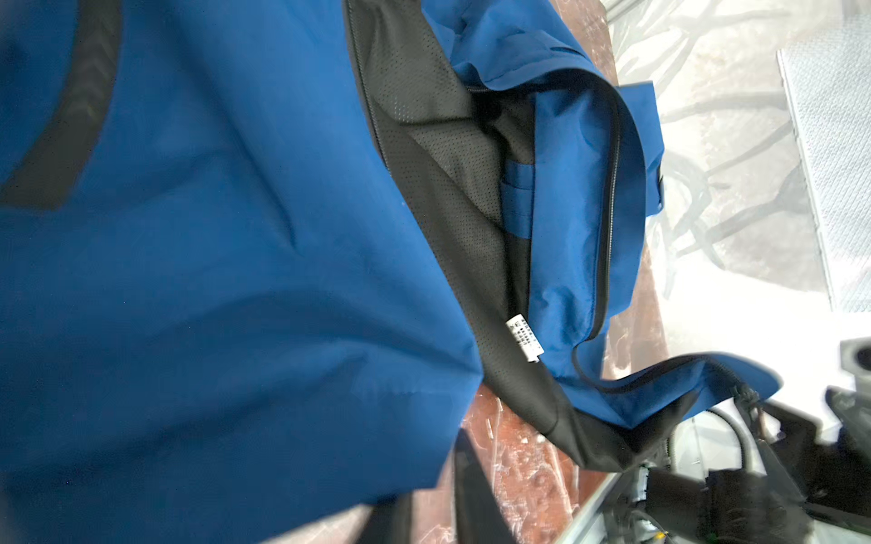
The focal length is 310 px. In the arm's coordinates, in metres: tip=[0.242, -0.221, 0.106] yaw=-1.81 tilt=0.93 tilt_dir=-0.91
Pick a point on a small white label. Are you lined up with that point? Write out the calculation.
Small white label: pixel (521, 331)
Where the gripper would land if it went straight down: (431, 447)
Error right in the image ≈ 0.152 m
Error up in the image ≈ 0.036 m
Image right, in the arm's axes = (cos(yaw), sin(yaw)) = (cos(-1.81), sin(-1.81)) = (-0.237, -0.972)
Image up, in the arm's axes = (-sin(yaw), cos(yaw)) = (0.972, -0.237)
Move = error right * image right + error up * image up = 0.152 * (-0.237, -0.972) + 0.036 * (0.972, -0.237) = (-0.001, -0.156) m
New position = tip + move = (0.242, -0.221) + (-0.001, -0.156) = (0.241, -0.377) m
Length of the move = sqrt((-0.001)^2 + (-0.156)^2) = 0.156 m
Lined up (within 0.02 m)? 0.156 >= 0.02, so no
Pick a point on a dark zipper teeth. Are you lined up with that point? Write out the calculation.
Dark zipper teeth: pixel (606, 233)
Where the gripper would land if it went straight down: (431, 447)
Error right in the image ≈ 0.174 m
Error up in the image ≈ 0.102 m
Image right, in the arm's axes = (cos(yaw), sin(yaw)) = (cos(-1.81), sin(-1.81)) = (-0.237, -0.972)
Image up, in the arm's axes = (-sin(yaw), cos(yaw)) = (0.972, -0.237)
Move = error right * image right + error up * image up = 0.174 * (-0.237, -0.972) + 0.102 * (0.972, -0.237) = (0.058, -0.193) m
New position = tip + move = (0.242, -0.221) + (0.058, -0.193) = (0.300, -0.414) m
Length of the move = sqrt(0.058^2 + (-0.193)^2) = 0.202 m
Lined up (within 0.02 m)? 0.202 >= 0.02, so no
